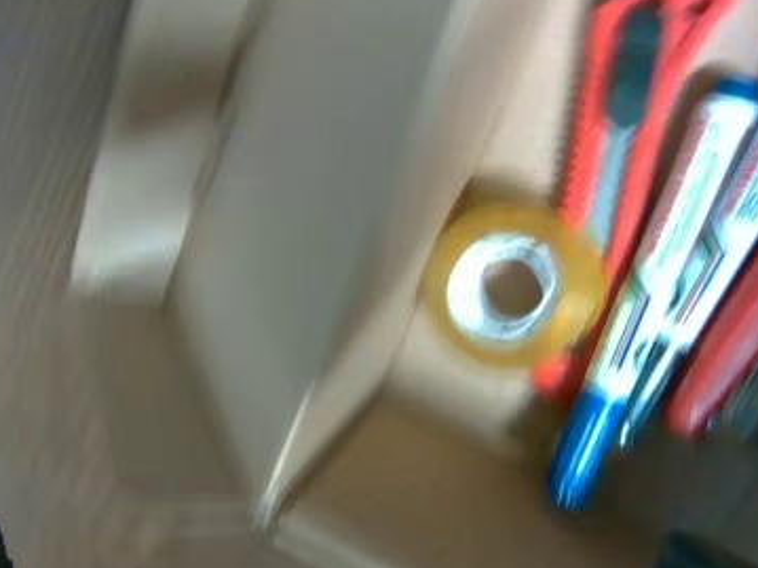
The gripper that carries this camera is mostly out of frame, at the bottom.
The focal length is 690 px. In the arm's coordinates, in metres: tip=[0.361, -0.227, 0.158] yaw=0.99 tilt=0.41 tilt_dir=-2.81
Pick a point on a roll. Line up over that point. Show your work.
Roll: at (514, 284)
Spot straight below the gripper: (461, 333)
Error right in the image ≈ 0.015 m
Error up in the image ≈ 0.017 m
Image right, in the arm's axes = (cos(yaw), sin(yaw)) = (cos(0.99), sin(0.99)) = (0.549, 0.836)
Image up, in the arm's axes = (-sin(yaw), cos(yaw)) = (-0.836, 0.549)
Move = error right × image right + error up × image up = 0.015 × (0.549, 0.836) + 0.017 × (-0.836, 0.549) = (-0.006, 0.022) m
New position = tip + move = (0.361, -0.227) + (-0.006, 0.022) = (0.355, -0.205) m
Distance to move = √((-0.006)² + 0.022²) = 0.023 m
Lined up before moving (within 0.02 m)? 0.023 ≥ 0.02, so no
